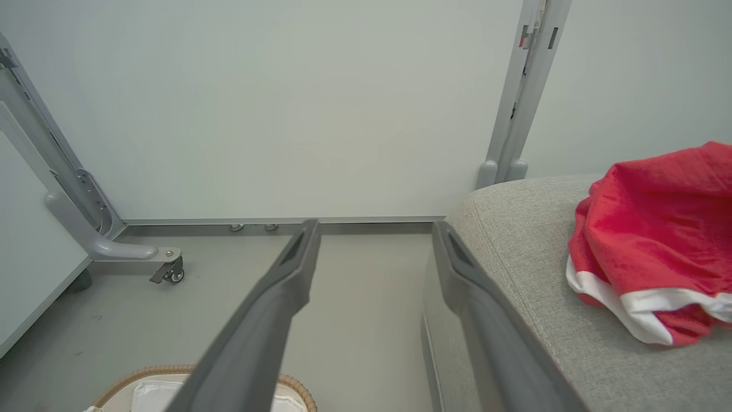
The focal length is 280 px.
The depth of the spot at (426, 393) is 46.2 cm.
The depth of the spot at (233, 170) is 64.1 cm.
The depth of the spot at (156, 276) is 61.5 cm.
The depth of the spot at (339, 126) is 58.1 cm.
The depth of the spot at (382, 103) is 55.3 cm.
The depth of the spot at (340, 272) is 67.4 cm.
